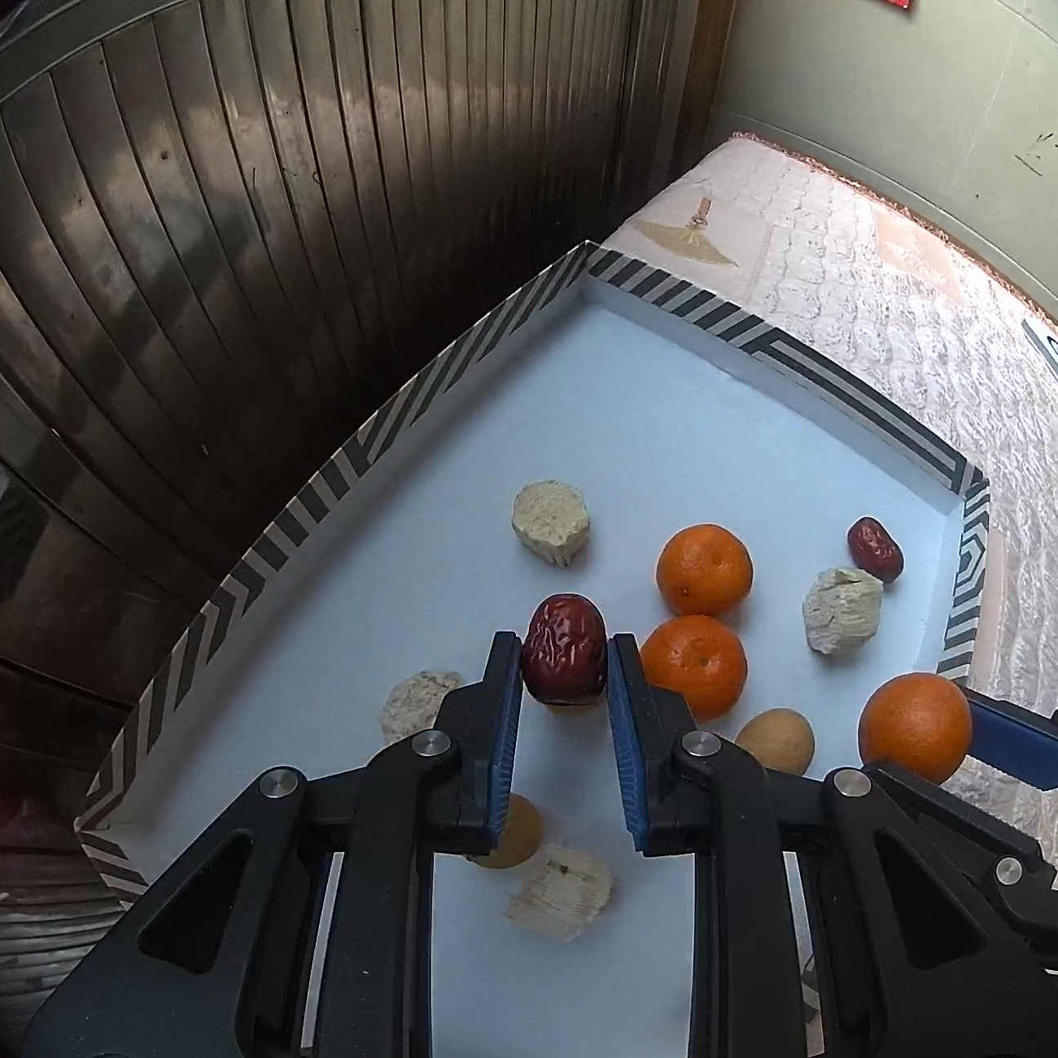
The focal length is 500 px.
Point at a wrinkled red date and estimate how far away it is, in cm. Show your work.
Position in the image: (566, 657)
Edge pixels: (563, 706), (565, 593)
Apparent span = sqrt((565 - 563)^2 + (706 - 593)^2) = 113 px
Physical span: about 2.8 cm
Depth = focal length * physical span / apparent span = 500 * 2.8 / 113 = 12.4 cm
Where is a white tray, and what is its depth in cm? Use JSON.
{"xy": [373, 444], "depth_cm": 16.4}
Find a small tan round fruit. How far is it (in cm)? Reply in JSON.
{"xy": [776, 739], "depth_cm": 13.2}
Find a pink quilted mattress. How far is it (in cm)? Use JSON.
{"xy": [934, 326], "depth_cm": 27.9}
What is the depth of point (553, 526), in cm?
16.5
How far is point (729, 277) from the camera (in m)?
0.268
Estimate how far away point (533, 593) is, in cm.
17.2
